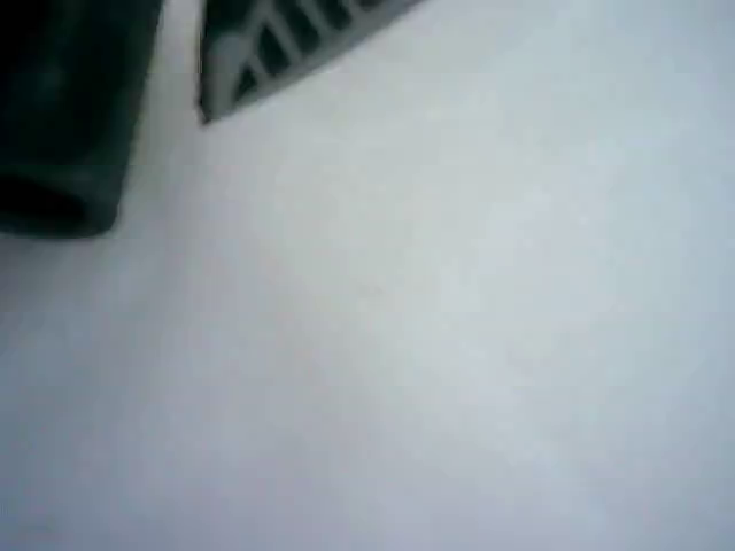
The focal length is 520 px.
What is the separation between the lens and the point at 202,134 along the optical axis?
149 millimetres

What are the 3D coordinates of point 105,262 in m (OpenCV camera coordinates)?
(-0.079, -0.002, 0.163)

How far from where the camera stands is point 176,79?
0.144m

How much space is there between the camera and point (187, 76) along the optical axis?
5.67 inches

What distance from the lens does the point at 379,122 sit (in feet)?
0.483

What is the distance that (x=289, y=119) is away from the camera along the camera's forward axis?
0.148 m

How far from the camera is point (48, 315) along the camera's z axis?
0.553 feet

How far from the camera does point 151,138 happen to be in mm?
149

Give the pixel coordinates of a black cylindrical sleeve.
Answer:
[56,115]

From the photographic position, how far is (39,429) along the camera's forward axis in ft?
0.592

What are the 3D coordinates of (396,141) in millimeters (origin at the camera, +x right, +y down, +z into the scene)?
(10, -36, 149)

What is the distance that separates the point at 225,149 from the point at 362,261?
0.171 feet
